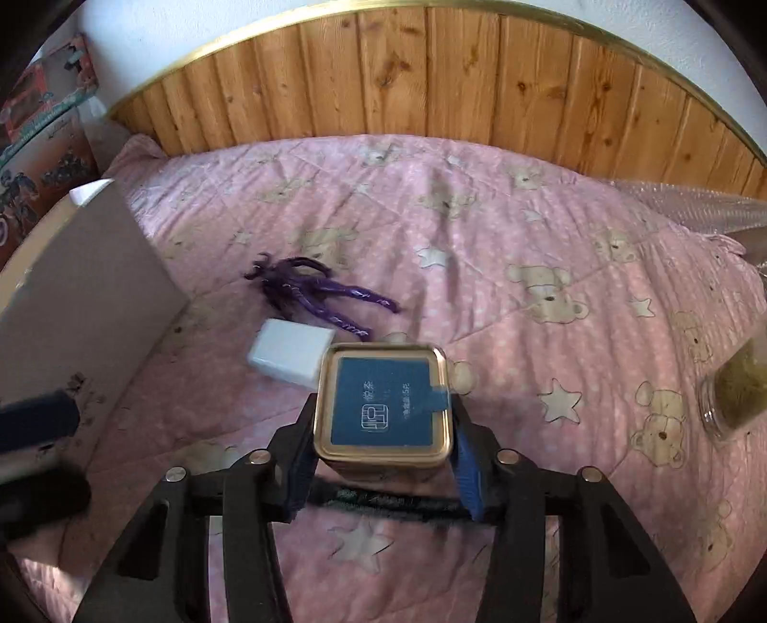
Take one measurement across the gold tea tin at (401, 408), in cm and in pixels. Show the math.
Physical size ≈ 4.7 cm
Edges: (316, 408), (449, 408)
Size in the image = 449 - 316 = 133 px
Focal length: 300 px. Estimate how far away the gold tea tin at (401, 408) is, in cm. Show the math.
Distance = focal length × physical size / size in the image = 300 × 4.7 / 133 = 10.6 cm
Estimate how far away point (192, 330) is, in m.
0.185
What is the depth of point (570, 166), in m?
0.311
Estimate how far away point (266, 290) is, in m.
0.194
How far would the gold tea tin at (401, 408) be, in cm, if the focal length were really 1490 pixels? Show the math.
Distance = focal length × physical size / size in the image = 1490 × 4.7 / 133 = 52.7 cm
